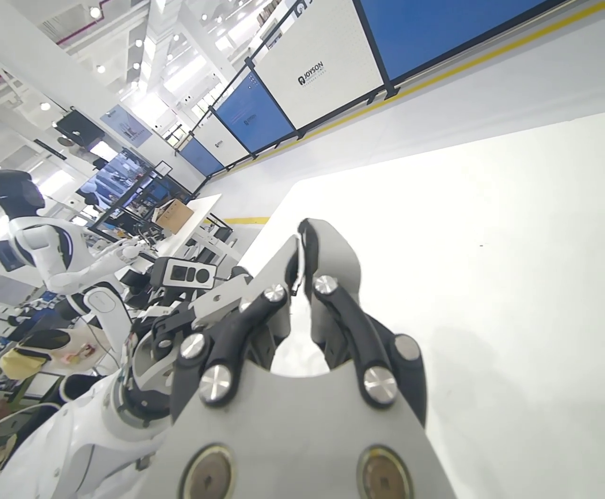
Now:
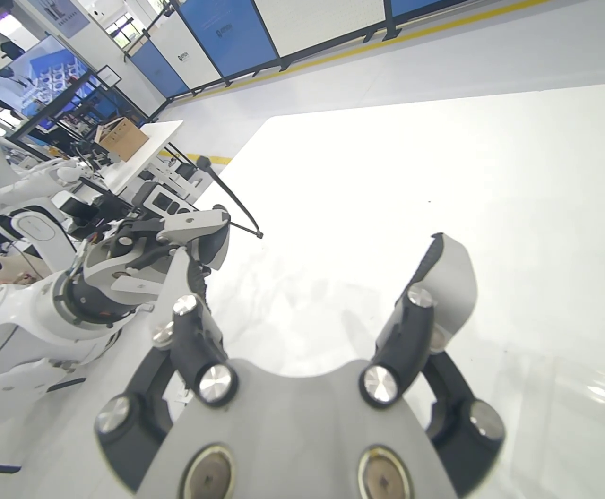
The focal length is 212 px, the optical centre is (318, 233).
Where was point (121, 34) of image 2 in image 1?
[172, 136]
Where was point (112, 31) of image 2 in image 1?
[166, 136]
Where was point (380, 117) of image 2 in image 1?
[402, 167]
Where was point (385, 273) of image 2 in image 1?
[448, 330]
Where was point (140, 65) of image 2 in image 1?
[186, 156]
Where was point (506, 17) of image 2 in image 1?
[497, 57]
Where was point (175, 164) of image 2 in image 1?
[214, 229]
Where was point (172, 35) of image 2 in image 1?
[211, 130]
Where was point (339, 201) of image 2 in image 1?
[378, 253]
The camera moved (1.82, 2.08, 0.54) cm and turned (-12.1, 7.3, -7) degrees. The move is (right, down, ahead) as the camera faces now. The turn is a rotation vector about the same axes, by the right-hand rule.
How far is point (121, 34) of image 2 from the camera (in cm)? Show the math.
In image 1: (172, 136)
Lens distortion: small
With the camera's turn undone = (172, 136) rotated by (12.1, -7.3, 7) degrees = (120, 34)
Shift in x = 120 - 121 = -1 px, too small to triangulate
Depth ~ 339.7 cm
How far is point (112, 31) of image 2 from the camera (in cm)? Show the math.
In image 1: (166, 136)
Lens distortion: small
With the camera's turn undone = (166, 136) rotated by (12.1, -7.3, 7) degrees = (112, 32)
Shift in y = 32 - 31 = 1 px, too small to triangulate
Depth ~ 334.3 cm
